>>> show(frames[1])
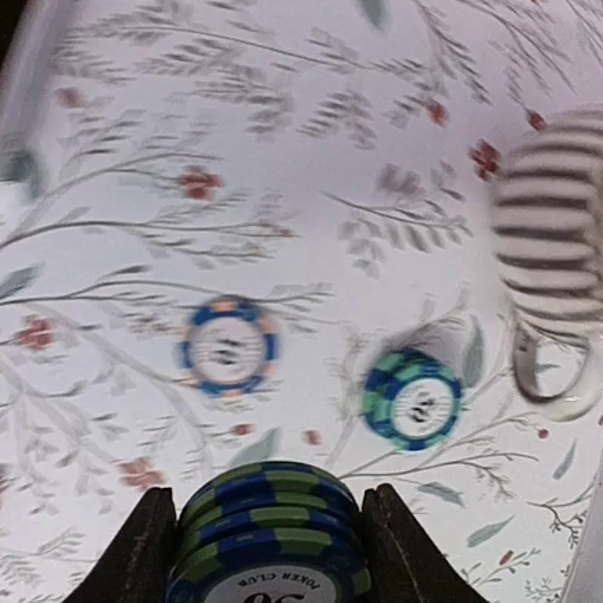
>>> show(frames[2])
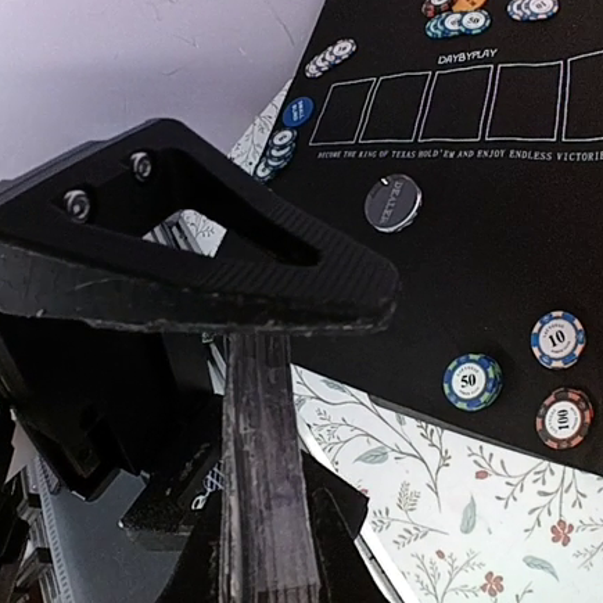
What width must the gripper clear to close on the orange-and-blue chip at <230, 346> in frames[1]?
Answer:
About 0.038 m across.
